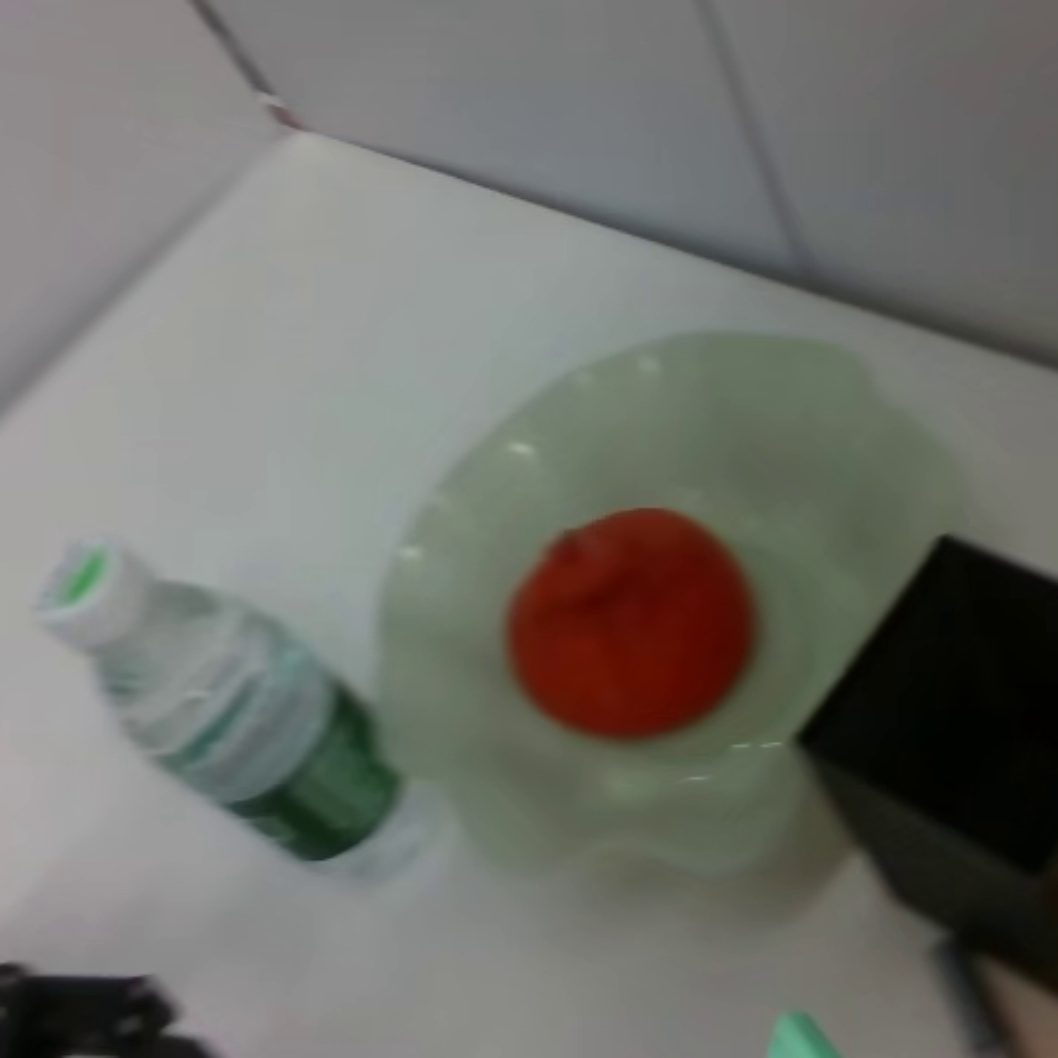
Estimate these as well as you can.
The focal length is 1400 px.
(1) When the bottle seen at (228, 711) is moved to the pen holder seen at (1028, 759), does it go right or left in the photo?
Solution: Right.
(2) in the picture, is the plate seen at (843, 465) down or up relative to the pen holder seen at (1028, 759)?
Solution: Up.
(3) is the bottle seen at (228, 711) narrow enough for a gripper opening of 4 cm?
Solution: No.
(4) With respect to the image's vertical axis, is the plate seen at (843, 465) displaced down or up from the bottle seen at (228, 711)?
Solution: Up.
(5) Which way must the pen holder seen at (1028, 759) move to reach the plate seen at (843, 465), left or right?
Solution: Left.
